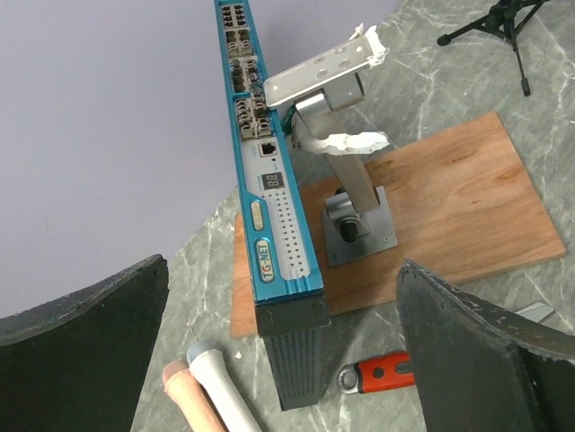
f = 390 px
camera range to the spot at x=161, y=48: 57.6 centimeters
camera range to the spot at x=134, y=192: 65.5 centimeters
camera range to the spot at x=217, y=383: 51.3 centimeters
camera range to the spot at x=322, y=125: 36.6 centimeters
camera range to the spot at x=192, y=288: 68.1 centimeters
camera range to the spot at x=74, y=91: 54.2 centimeters
